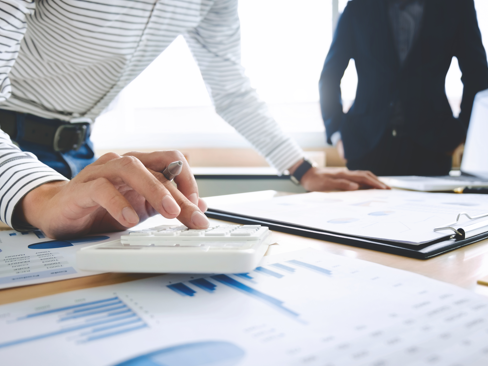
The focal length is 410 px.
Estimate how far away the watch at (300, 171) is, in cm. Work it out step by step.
Endpoints: (309, 159), (293, 182)
Physical span ≈ 5.7 cm
Apparent span = sqrt((309 - 293)^2 + (182 - 159)^2) = 28 px
Depth = focal length * physical span / apparent span = 410 * 5.7 / 28 = 83.5 cm
